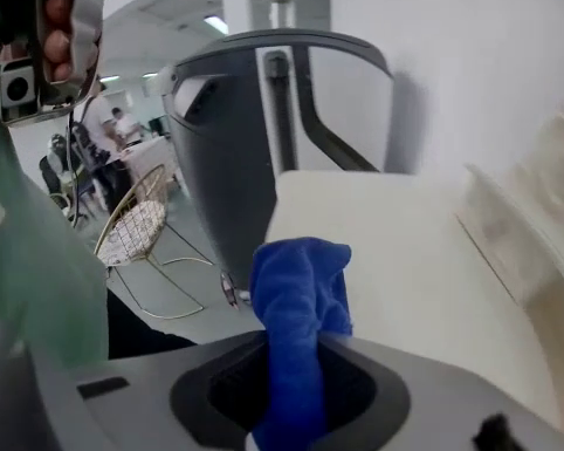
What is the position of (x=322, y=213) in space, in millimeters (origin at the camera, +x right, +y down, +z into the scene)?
(58, -17, 250)

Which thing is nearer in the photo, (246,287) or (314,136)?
(314,136)

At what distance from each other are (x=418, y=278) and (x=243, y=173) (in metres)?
0.457

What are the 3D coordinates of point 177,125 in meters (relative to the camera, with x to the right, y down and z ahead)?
(-0.279, -0.269, 0.412)

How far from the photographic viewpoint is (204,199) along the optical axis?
1.762 feet

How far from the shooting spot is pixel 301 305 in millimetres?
95

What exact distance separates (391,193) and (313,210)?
152 mm

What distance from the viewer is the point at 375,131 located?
0.439 metres

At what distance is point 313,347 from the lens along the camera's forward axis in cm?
8.4

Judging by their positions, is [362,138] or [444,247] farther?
[362,138]

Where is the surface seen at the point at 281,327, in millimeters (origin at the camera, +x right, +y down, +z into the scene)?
(-1, 57, 90)

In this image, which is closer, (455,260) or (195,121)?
(455,260)

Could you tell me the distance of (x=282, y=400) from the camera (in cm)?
7.0

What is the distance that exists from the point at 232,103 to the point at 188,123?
0.405ft

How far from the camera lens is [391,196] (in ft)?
0.904

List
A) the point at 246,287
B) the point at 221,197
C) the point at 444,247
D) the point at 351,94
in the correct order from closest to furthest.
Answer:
the point at 444,247 → the point at 351,94 → the point at 221,197 → the point at 246,287

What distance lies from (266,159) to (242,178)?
0.085m

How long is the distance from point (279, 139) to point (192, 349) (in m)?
0.460

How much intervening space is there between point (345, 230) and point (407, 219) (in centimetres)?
10.6

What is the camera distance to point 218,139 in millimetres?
427

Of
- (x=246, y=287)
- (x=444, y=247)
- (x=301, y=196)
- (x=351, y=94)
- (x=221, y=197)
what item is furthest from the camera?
(x=246, y=287)

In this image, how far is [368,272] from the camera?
175 mm

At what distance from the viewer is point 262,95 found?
367mm
